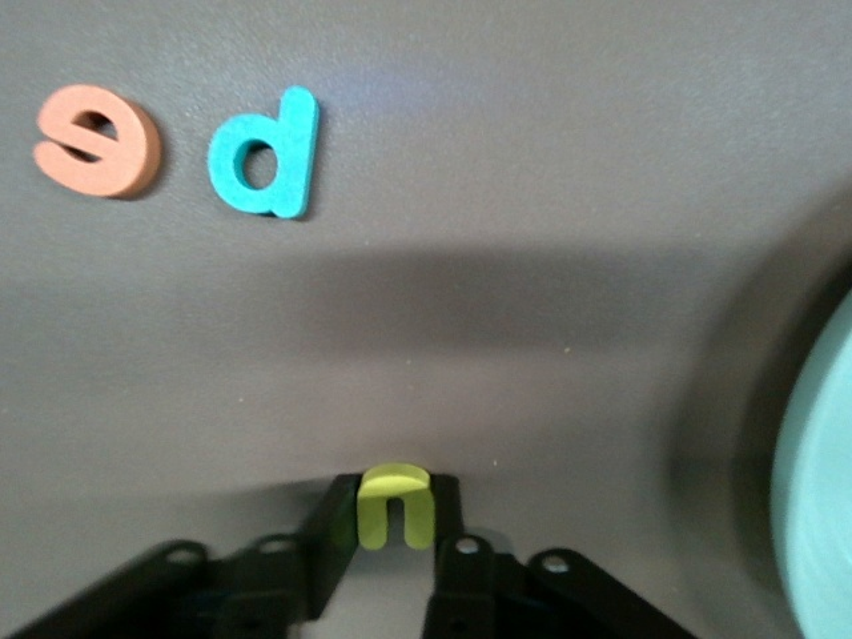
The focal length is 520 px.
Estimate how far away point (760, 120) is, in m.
0.140
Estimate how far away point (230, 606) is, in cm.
9.3
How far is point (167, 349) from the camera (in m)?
0.144
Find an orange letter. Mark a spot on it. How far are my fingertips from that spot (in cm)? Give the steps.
Where the fingertips would meet: at (395, 509), depth ≈ 16.4 cm
Orange letter: at (125, 163), depth ≈ 12.5 cm
Forward = object depth - fingertip depth = 12.5 - 16.4 = -3.9 cm
Right of the fingertips ≈ -6.4 cm
Down from the fingertips ≈ -9.9 cm
Straight-line distance = sqrt(forward^2 + right^2 + down^2) = sqrt((-3.9)^2 + (-6.4)^2 + (-9.9)^2) = 12.4 cm
